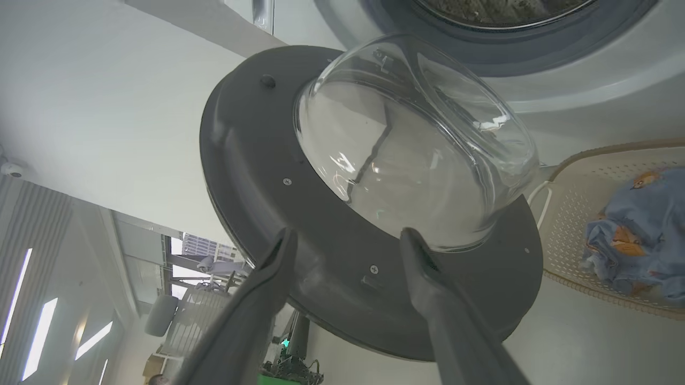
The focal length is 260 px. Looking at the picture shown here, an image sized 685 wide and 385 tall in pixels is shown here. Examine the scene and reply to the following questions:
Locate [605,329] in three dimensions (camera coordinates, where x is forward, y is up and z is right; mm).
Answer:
(414, -228, 448)

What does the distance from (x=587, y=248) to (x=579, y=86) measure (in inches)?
11.43

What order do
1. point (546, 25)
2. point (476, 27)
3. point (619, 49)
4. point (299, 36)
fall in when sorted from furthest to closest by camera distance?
point (299, 36), point (476, 27), point (546, 25), point (619, 49)

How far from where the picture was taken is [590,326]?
43.7 centimetres

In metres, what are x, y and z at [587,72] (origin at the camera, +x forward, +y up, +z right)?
(0.328, 0.160, 0.328)

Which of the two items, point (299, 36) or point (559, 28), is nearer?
point (559, 28)

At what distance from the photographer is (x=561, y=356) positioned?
45.5 centimetres

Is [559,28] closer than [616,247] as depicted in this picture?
Yes

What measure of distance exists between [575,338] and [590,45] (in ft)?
1.581

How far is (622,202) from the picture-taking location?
0.432m

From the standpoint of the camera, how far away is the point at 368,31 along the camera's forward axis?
1.345 feet

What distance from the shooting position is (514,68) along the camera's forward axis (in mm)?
381

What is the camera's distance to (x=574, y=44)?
31.1cm

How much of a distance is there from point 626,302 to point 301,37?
675 millimetres

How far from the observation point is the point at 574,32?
11.91 inches

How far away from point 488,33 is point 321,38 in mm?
269

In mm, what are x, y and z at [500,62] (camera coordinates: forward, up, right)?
(393, 203, 248)

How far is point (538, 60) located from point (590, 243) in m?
0.336

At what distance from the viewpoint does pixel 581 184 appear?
44.8cm

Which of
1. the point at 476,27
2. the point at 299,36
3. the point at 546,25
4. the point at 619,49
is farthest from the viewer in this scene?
the point at 299,36

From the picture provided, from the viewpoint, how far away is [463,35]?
16.33 inches

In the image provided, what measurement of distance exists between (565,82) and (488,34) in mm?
132
